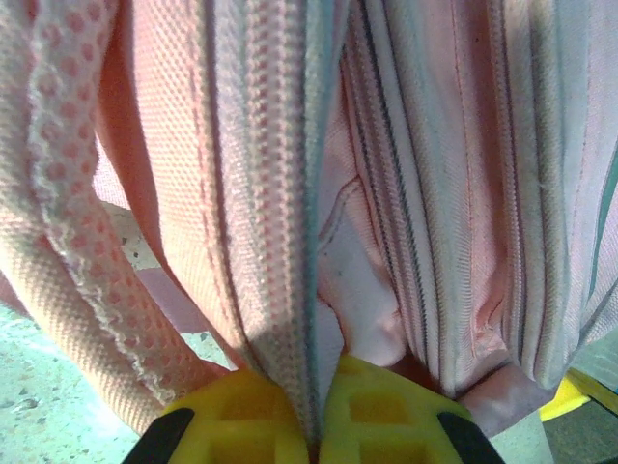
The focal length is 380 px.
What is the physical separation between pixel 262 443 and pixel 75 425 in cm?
14.2

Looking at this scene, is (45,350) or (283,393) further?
(45,350)

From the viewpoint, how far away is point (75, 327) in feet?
0.219

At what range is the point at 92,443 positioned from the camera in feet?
0.529

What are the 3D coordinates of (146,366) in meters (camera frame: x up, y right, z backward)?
(-0.026, -0.032, -0.073)

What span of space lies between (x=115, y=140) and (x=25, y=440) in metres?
0.146

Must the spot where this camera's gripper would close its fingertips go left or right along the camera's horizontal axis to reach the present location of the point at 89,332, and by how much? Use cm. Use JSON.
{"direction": "left", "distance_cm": 4.1}

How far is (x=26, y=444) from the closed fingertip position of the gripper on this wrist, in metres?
0.135

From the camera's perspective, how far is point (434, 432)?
57 millimetres

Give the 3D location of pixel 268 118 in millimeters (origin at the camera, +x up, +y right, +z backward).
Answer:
(16, -6, -54)

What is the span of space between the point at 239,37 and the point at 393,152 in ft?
0.137

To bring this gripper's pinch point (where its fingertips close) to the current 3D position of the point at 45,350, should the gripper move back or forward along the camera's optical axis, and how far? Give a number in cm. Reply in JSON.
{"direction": "forward", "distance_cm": 4.8}

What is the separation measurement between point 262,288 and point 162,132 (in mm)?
30

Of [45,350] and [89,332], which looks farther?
[45,350]

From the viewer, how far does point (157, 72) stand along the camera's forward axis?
56mm

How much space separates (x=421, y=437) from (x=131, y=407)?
0.183 ft

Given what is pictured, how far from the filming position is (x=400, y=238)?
3.53 inches

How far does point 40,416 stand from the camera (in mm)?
147

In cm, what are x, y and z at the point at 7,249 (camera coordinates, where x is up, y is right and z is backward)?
(-0.3, -4.9, -6.1)

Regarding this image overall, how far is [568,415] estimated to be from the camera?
0.249 meters

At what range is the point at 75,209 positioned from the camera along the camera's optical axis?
0.063m

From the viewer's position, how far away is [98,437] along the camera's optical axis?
0.162 meters

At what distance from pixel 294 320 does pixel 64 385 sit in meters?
0.135

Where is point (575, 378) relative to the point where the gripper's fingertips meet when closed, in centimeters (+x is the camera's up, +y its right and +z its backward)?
(-6.9, 18.5, -16.8)
